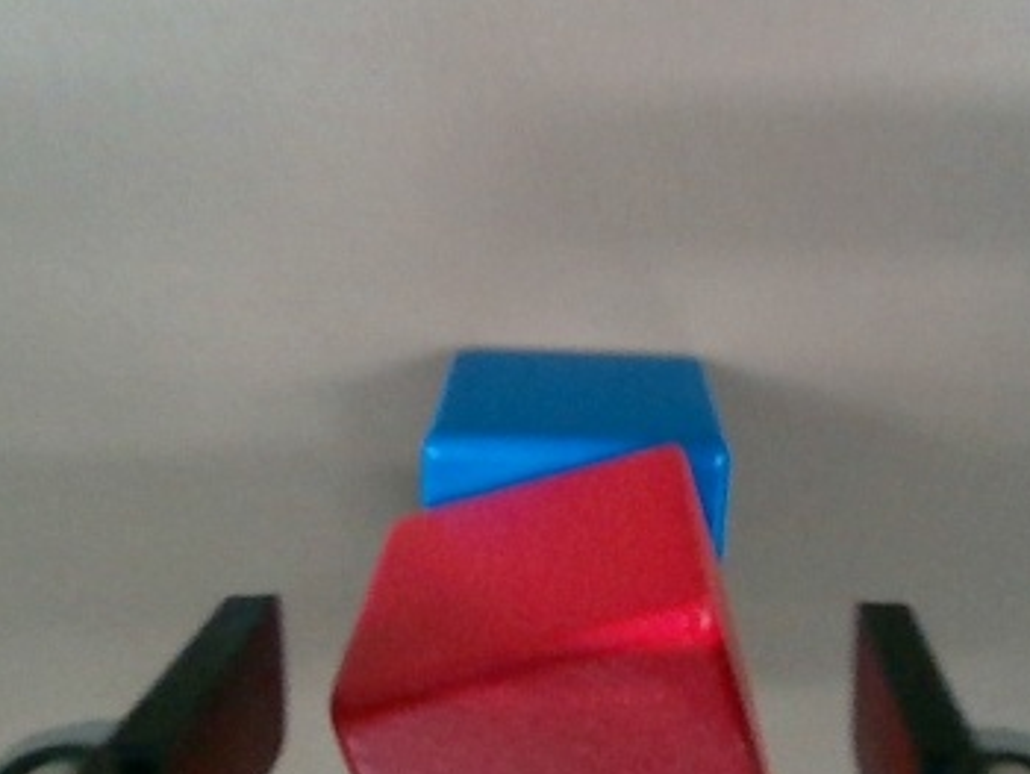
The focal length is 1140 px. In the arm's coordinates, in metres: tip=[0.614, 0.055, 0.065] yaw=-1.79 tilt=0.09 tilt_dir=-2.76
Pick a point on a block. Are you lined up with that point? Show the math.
Block: pixel (545, 734)
Spot straight below the gripper: (579, 645)
Offset right in the picture ≈ -0.004 m
Offset up in the picture ≈ 0.003 m
Picture right, in the arm's axes = (cos(yaw), sin(yaw)) = (cos(-1.79), sin(-1.79)) = (-0.217, -0.976)
Picture up, in the arm's axes = (-sin(yaw), cos(yaw)) = (0.976, -0.217)
Move = offset right × picture right + offset up × picture up = -0.004 × (-0.217, -0.976) + 0.003 × (0.976, -0.217) = (0.004, 0.003) m
New position = tip + move = (0.614, 0.055) + (0.004, 0.003) = (0.618, 0.058) m
Length of the move = √(0.004² + 0.003²) = 0.005 m
Lined up (within 0.02 m)? 0.005 < 0.02, so yes
